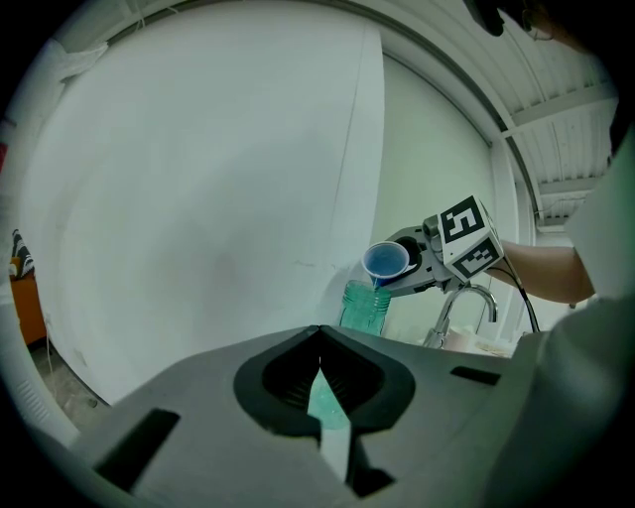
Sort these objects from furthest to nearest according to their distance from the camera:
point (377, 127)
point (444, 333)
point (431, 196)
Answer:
point (431, 196) → point (444, 333) → point (377, 127)

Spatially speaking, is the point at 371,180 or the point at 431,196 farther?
the point at 431,196

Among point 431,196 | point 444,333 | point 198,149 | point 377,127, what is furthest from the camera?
point 431,196

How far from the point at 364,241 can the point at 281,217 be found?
182 millimetres

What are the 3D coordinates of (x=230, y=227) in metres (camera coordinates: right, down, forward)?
(-0.165, -0.047, 0.257)

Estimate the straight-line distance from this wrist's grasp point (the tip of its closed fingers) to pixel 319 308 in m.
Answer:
0.205

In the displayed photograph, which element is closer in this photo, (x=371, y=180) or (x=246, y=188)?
(x=246, y=188)

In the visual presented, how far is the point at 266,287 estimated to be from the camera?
0.910 feet

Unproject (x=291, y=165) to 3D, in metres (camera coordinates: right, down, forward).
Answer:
(-0.054, -0.177, 0.275)

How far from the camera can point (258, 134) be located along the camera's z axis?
0.842ft

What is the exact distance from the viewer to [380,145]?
317 mm

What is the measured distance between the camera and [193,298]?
24.5 centimetres

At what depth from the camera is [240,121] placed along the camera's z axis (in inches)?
9.66

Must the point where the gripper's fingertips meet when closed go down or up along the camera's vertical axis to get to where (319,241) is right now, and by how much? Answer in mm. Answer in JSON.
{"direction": "up", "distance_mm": 75}

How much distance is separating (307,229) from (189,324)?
0.328m

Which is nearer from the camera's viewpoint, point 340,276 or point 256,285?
point 256,285

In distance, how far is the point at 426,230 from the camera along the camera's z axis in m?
0.191

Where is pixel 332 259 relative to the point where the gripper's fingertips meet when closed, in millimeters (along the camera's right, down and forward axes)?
(23, -39, 194)

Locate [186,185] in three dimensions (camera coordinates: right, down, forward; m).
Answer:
(-0.269, -0.138, 0.231)

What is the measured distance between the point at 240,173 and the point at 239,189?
1.33 inches

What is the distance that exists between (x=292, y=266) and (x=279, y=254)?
1.33 inches

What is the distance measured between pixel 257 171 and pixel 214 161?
97mm

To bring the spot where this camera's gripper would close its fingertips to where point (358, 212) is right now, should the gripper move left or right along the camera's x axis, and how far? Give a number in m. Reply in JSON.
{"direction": "right", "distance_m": 0.080}

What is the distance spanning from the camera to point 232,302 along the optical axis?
0.264m

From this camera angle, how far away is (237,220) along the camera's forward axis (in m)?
0.259

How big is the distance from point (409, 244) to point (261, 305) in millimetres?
297

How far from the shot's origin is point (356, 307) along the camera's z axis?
0.181 m
